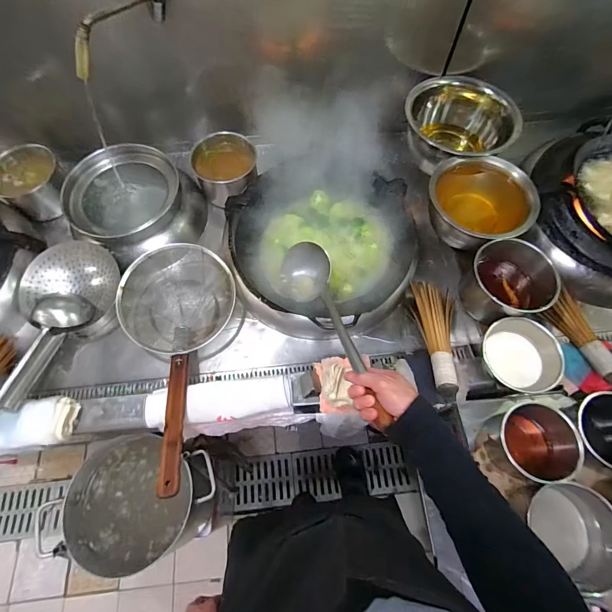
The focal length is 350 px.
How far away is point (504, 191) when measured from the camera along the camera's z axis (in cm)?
89.1

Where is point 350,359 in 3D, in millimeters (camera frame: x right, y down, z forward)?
(78, 93, 611)

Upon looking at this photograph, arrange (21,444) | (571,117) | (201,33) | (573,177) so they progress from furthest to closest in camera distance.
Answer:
(571,117) → (201,33) → (573,177) → (21,444)

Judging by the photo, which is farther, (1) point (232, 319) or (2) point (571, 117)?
(2) point (571, 117)

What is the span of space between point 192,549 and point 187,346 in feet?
3.08

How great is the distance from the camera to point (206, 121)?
123.7 centimetres

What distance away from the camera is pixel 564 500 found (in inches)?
28.68

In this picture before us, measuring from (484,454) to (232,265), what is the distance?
2.462 feet

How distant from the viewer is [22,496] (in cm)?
139.9

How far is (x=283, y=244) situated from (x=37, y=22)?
1158 millimetres

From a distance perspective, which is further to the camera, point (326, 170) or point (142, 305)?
point (142, 305)

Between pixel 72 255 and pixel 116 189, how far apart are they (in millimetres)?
218

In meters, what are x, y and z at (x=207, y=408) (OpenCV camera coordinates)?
(-0.220, 0.230, 0.785)

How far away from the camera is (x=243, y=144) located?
1027mm

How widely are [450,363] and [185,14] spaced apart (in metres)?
1.26

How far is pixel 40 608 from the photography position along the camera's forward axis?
1.25 metres

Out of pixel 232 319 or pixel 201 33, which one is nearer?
pixel 232 319

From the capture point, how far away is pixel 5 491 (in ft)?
4.57

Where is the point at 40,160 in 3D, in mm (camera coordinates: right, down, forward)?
(-794, -436, 1043)

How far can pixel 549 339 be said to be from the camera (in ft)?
2.56

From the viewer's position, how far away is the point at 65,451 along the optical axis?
1.50 metres

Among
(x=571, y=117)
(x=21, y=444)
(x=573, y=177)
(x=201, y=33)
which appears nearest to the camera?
(x=21, y=444)

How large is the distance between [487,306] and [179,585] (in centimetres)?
144.7
